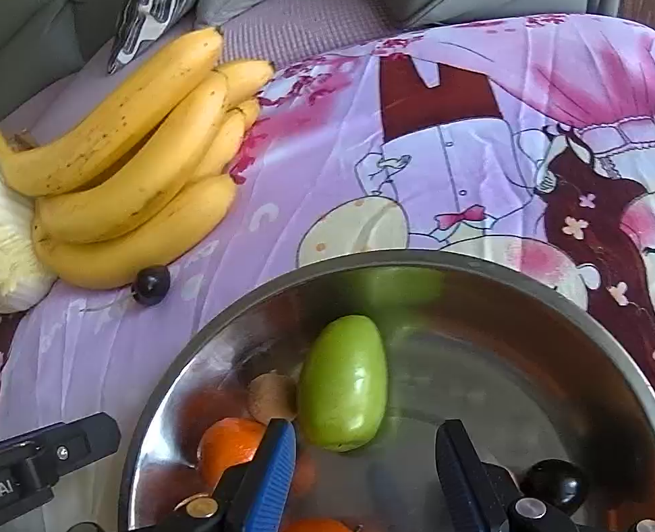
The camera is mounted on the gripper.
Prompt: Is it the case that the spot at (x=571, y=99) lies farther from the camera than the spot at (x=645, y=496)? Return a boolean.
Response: True

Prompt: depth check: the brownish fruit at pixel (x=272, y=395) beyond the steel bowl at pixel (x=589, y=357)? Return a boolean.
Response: True

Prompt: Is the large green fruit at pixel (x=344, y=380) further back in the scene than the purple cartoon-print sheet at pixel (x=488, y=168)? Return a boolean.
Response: False

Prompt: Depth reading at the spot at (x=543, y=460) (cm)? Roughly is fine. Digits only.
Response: 13

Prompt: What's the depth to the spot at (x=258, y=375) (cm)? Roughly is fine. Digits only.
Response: 17

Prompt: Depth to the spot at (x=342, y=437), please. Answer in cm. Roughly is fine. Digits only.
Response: 15

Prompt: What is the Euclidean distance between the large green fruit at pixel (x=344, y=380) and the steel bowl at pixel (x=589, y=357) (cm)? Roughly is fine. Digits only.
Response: 9

